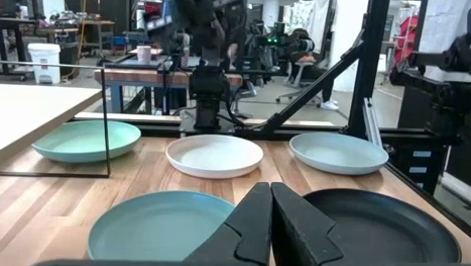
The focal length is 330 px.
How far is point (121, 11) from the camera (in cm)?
416.2
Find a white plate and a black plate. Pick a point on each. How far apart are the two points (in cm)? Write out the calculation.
White plate: pixel (217, 157), depth ~ 65.0 cm
Black plate: pixel (385, 234), depth ~ 43.0 cm
Gap in the image plane ~ 25.6 cm
Depth gap = 65.0 - 43.0 = 22.0 cm
Distance = sqrt(gap in the image plane**2 + depth gap**2) = sqrt(25.6**2 + 22.0**2) = 33.8 cm
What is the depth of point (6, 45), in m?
4.147
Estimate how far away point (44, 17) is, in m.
4.155
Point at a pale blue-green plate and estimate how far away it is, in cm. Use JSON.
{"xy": [74, 144], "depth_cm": 65.4}
